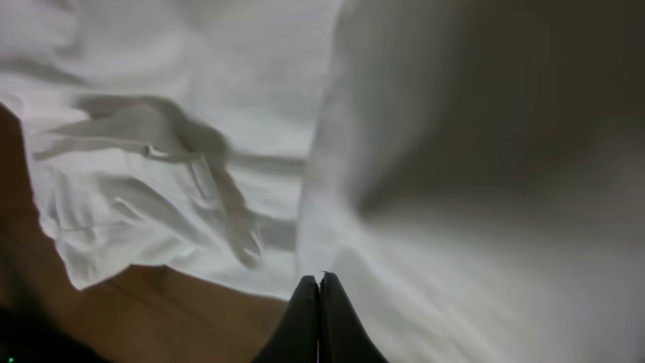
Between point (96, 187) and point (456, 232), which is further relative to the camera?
point (96, 187)

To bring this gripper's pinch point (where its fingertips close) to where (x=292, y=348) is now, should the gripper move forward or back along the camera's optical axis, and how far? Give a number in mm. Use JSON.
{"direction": "back", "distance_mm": 38}

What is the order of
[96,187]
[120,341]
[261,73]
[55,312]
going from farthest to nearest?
1. [55,312]
2. [120,341]
3. [96,187]
4. [261,73]

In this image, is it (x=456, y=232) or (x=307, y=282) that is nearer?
(x=307, y=282)

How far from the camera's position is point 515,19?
99 mm

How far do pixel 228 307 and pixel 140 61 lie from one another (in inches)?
6.68

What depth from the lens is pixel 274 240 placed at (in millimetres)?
174

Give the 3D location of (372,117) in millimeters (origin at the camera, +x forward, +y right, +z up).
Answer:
(123, 20, 24)

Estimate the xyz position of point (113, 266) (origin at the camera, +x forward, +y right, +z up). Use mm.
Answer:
(237, -150, -63)

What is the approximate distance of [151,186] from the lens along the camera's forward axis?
0.170 m

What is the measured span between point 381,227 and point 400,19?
79 mm

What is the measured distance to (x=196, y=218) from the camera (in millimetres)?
166

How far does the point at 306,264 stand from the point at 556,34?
138mm

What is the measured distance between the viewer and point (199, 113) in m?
0.153

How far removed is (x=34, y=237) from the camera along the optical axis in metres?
0.312

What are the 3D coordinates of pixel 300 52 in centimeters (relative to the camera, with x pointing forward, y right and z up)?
(12.6, -0.7, 4.9)

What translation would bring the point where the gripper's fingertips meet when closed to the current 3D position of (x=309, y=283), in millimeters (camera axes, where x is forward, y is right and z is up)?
(-10, -2, 8)

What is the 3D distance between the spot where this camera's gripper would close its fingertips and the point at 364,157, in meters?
0.059

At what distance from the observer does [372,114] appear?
12.3cm

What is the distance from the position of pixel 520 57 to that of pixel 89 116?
0.679 ft

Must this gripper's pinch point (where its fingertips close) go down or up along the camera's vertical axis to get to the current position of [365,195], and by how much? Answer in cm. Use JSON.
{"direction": "up", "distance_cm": 2.9}

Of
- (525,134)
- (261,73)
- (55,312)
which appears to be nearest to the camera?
(525,134)

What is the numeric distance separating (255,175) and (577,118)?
127mm

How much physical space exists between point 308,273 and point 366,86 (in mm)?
101

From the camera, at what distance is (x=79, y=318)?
13.88 inches

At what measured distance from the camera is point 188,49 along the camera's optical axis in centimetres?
13.7

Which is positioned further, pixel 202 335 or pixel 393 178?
pixel 202 335
